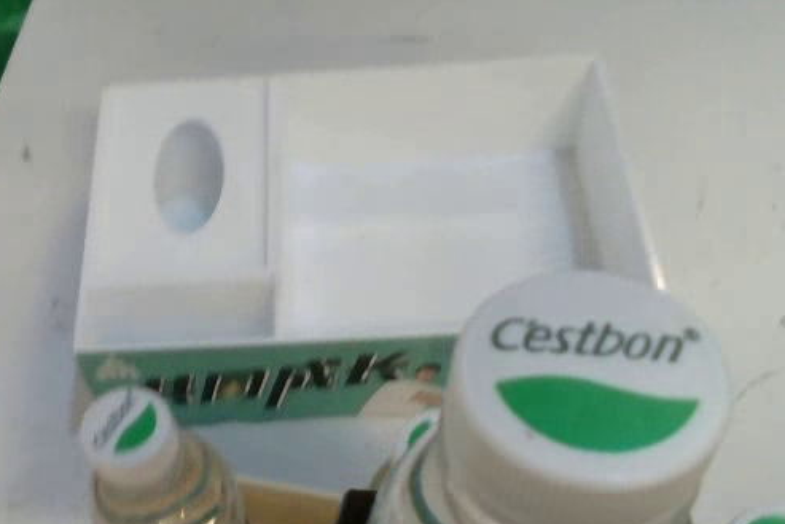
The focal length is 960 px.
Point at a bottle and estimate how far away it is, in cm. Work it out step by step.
Location: (166, 502)
Endpoints: (93, 515), (232, 476)
Apparent size = √((232 - 93)² + (515 - 476)²) = 144 px
Real size ≈ 5.6 cm
Depth = focal length × real size / apparent size = 960 × 5.6 / 144 = 37.3 cm
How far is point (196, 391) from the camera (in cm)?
52.2
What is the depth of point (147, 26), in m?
0.740
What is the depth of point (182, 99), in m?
0.584
